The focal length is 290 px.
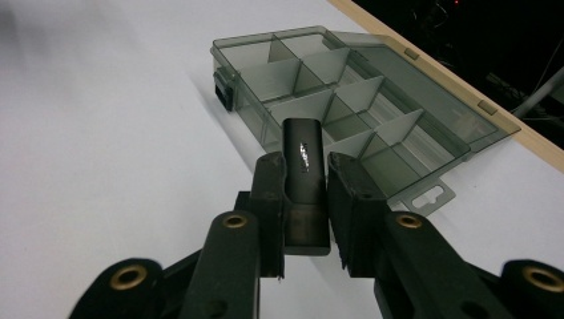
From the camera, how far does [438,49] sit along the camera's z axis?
1787 mm

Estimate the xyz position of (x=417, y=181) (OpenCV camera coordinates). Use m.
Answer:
(0.089, 0.015, 0.188)

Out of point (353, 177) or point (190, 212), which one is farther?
point (190, 212)

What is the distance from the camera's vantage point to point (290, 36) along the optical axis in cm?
29.2

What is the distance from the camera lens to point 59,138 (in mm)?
210

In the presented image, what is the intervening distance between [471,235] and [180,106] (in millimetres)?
259

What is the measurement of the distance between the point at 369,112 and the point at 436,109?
0.09m

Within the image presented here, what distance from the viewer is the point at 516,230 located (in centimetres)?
23.2

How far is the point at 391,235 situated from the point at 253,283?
33 millimetres

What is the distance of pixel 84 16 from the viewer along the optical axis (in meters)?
0.32

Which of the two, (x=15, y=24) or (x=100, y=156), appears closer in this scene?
(x=100, y=156)

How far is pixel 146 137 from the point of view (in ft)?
0.74

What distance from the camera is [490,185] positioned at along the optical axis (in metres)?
0.26

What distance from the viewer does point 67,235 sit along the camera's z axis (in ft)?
0.55

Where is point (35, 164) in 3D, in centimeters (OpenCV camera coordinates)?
(-16.6, 0.3, 19.4)

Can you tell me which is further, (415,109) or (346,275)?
(415,109)

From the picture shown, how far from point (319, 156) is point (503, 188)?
9.82 inches

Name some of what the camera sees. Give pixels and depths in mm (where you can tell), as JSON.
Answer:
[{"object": "small black oblong block", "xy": [302, 156], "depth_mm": 99}, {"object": "box", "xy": [346, 100]}]
